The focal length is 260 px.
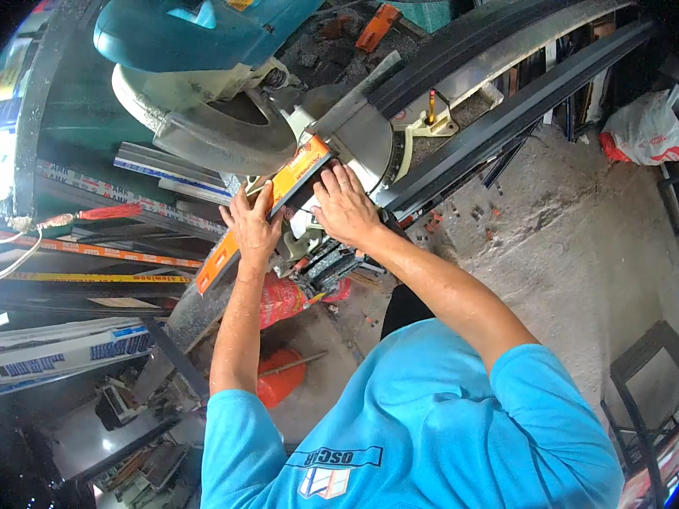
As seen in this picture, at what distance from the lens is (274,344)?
135.2 centimetres

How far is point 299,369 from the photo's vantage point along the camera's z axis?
4.800 feet

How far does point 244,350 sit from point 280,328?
107.8 cm

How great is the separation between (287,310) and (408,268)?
2.722ft

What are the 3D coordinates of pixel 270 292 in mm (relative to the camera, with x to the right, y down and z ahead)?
(-283, 153, 1033)

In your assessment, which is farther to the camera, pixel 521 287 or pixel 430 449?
pixel 521 287

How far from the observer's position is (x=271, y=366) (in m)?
1.307

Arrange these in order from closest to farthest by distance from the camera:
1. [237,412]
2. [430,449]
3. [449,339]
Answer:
[430,449] < [237,412] < [449,339]

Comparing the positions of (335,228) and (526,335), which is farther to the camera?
(335,228)

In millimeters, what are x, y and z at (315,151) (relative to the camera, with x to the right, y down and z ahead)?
(-43, -185, 441)

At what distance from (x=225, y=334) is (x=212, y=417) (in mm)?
140

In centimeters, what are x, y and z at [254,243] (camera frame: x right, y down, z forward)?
(-16.2, -2.2, 48.4)

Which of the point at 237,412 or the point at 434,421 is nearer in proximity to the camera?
the point at 434,421

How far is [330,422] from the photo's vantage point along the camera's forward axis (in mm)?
282

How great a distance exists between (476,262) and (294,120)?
108.0cm

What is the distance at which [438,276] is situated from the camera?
0.344 meters

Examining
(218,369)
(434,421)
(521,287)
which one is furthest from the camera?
(521,287)

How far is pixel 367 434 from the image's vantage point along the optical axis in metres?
0.243

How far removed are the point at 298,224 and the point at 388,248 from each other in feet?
0.703

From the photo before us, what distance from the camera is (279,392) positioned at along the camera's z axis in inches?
50.81

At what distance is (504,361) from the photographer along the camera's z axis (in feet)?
0.751

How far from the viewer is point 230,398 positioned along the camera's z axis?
0.283 m

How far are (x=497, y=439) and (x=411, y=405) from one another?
0.135m
